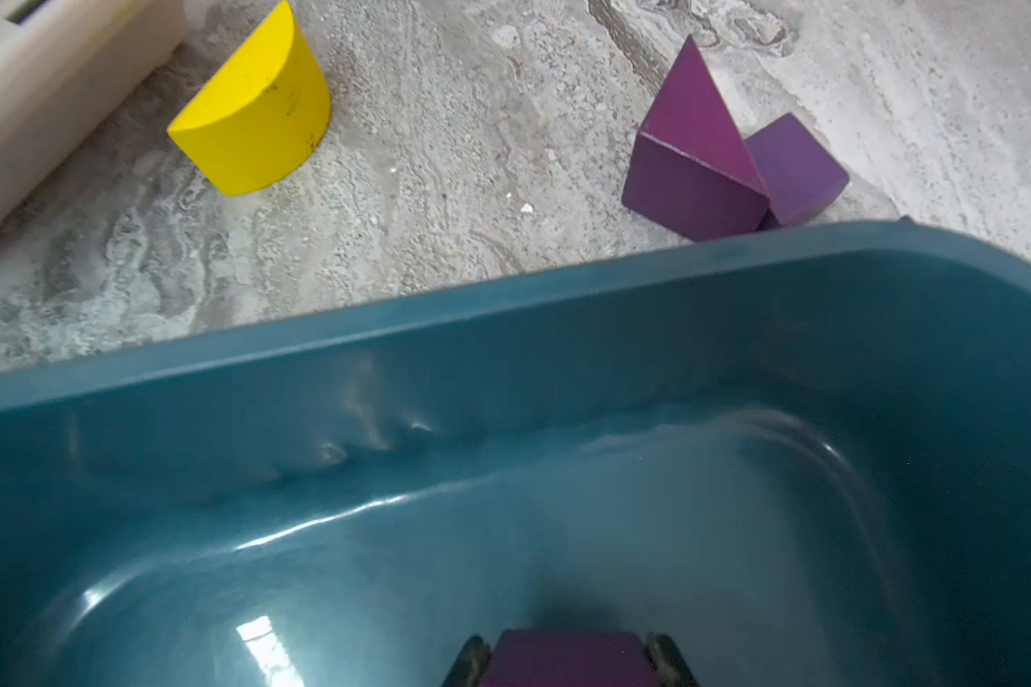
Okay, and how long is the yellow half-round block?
Approximately 1.9 inches
